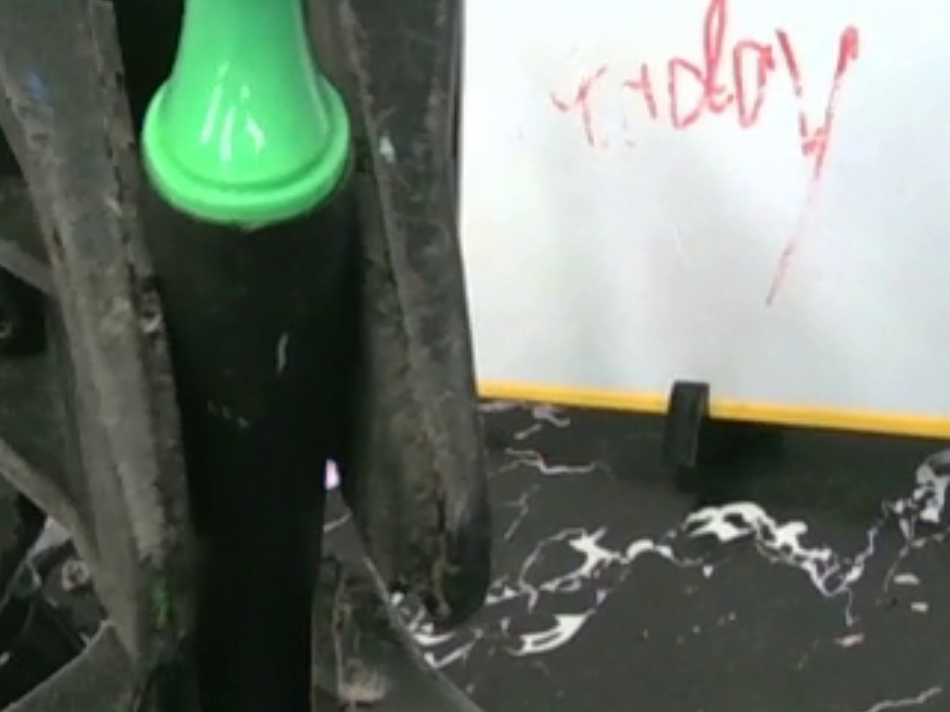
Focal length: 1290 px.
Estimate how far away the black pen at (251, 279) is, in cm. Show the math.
True span: about 1.6 cm
Edges: (161, 284), (357, 275)
Apparent span = sqrt((357 - 161)^2 + (284 - 275)^2) = 196 px
Depth = focal length * true span / apparent span = 1290 * 1.6 / 196 = 10.5 cm
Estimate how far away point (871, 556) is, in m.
0.424
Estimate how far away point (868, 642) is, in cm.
40.3
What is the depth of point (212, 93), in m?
0.096
